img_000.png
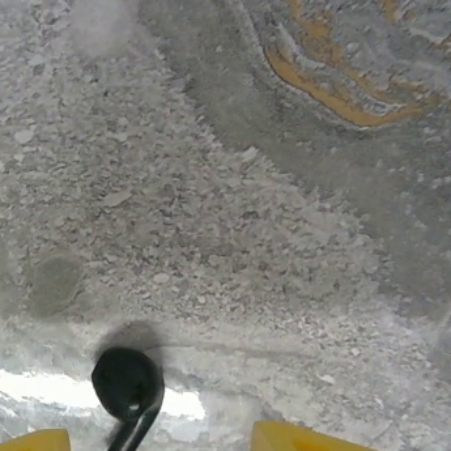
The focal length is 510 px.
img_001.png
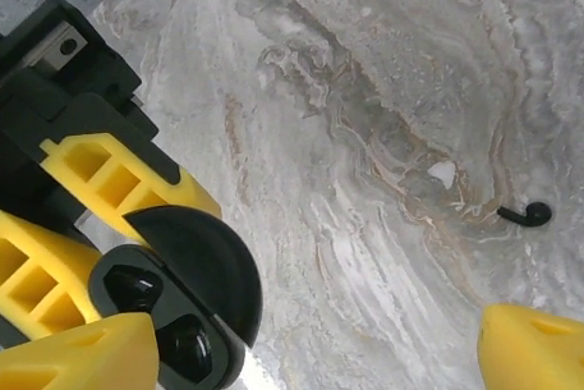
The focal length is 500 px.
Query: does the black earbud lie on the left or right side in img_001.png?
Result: right
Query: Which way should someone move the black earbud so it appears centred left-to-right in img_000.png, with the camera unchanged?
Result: right
